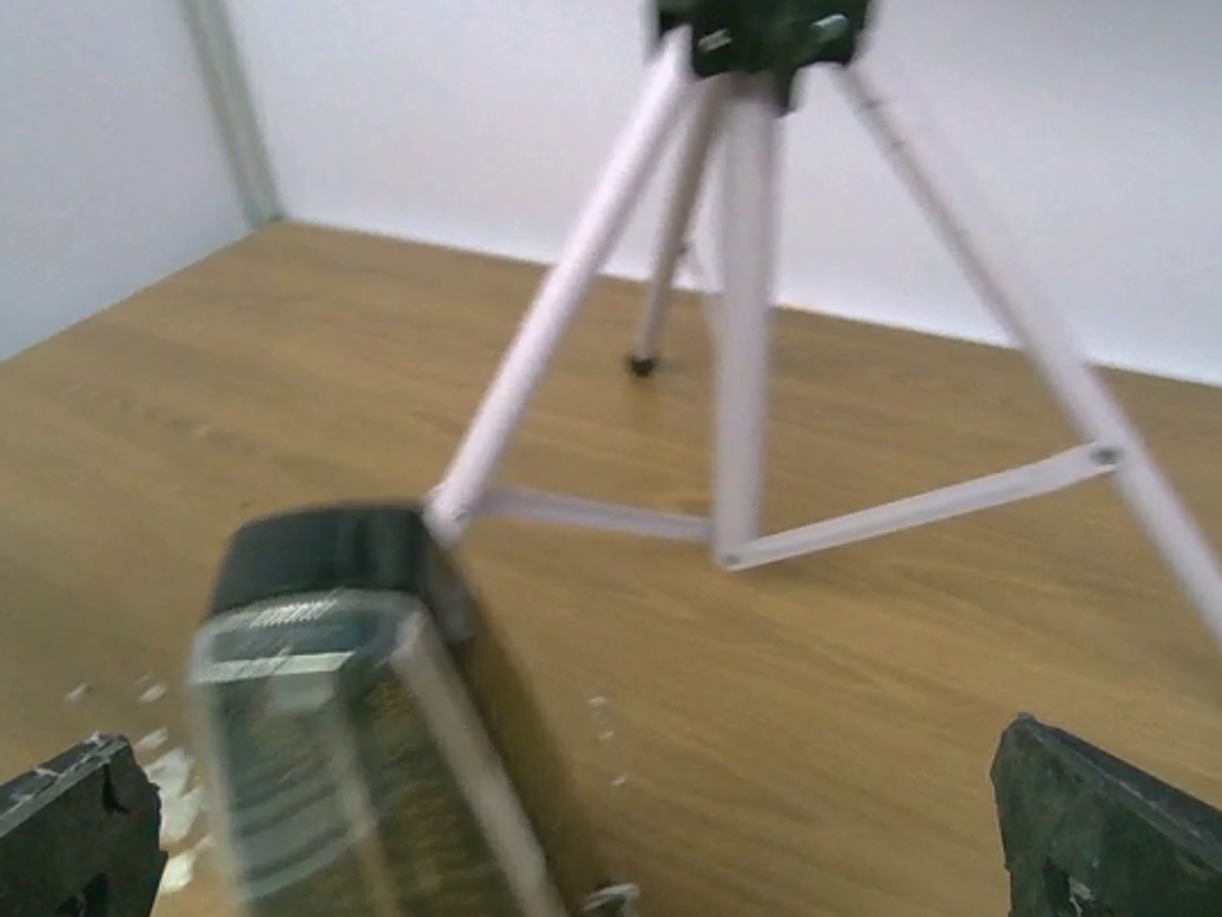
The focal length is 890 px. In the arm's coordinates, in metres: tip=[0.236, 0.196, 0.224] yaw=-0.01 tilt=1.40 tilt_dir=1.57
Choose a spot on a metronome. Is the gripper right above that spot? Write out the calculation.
Metronome: pixel (415, 870)
Where the gripper would land: below the image
Offset right in the image ≈ -0.035 m
Offset up in the image ≈ 0.032 m
Image right, in the arm's axes = (cos(yaw), sin(yaw)) = (cos(-0.01), sin(-0.01)) = (1.000, -0.010)
Image up, in the arm's axes = (-sin(yaw), cos(yaw)) = (0.010, 1.000)
Move = offset right × image right + offset up × image up = -0.035 × (1.000, -0.010) + 0.032 × (0.010, 1.000) = (-0.035, 0.032) m
Target = tip + move = (0.236, 0.196) + (-0.035, 0.032) = (0.201, 0.228) m
Length of the move = √((-0.035)² + 0.032²) = 0.047 m
Lined up (within 0.02 m)? 0.047 ≥ 0.02, so no
